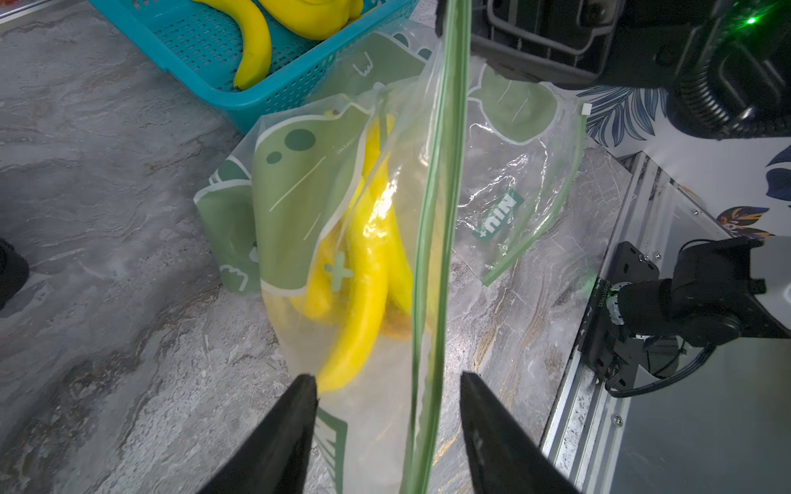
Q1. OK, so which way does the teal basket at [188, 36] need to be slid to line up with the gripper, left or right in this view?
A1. right

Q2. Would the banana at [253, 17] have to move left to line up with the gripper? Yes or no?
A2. no

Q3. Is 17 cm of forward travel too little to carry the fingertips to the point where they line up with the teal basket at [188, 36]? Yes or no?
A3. yes

